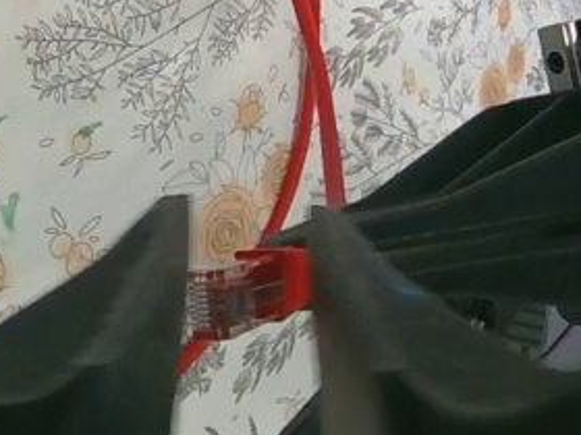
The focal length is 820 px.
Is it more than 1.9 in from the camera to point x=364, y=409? Yes
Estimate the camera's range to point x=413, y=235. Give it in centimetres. Around 17.1 cm
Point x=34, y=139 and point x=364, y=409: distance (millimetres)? Around 222 mm
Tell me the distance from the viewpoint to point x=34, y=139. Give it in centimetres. Around 27.1 cm
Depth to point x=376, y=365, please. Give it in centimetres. Around 7.8 cm
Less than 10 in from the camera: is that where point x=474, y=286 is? Yes
